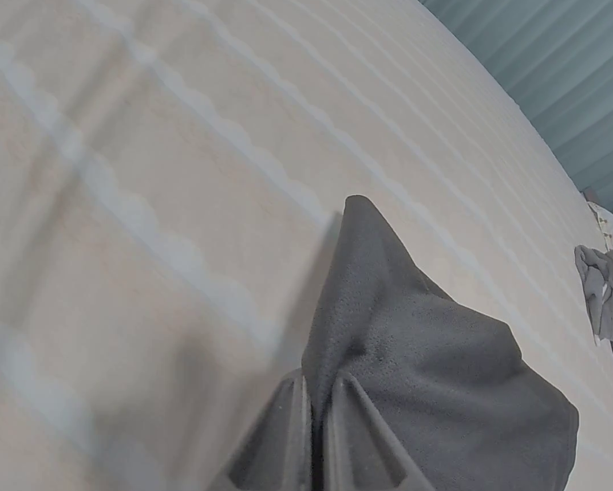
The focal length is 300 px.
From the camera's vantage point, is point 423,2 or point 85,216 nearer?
point 85,216

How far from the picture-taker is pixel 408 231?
8.46 inches

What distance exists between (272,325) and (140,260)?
0.212 feet

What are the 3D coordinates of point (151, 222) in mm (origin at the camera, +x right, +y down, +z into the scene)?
(-70, -10, 125)

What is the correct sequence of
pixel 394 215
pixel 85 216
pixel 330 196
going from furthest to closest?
pixel 394 215 > pixel 330 196 > pixel 85 216

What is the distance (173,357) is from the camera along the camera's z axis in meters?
0.11

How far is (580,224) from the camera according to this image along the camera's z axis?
2.212 feet

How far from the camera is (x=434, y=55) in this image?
1.673 ft

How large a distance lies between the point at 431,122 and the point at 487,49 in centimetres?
126.9

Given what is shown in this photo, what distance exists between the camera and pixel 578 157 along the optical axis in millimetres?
1153

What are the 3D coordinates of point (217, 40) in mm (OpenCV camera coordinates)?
(-71, -158, 196)

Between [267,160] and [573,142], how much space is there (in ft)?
5.70

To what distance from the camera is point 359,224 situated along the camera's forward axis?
158mm

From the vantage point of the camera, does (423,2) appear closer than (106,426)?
No

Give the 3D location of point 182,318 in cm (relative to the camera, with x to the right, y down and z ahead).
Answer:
(-5.1, 3.0, 11.6)

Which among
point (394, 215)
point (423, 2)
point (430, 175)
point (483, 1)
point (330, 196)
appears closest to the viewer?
point (330, 196)

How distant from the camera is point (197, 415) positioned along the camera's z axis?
4.03 inches

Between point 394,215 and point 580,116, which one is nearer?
point 394,215

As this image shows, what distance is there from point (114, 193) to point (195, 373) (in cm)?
8.6

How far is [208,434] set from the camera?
101 millimetres

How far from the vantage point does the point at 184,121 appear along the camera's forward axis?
0.16 metres

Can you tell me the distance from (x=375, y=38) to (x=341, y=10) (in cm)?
6.6

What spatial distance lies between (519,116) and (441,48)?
47.2 centimetres
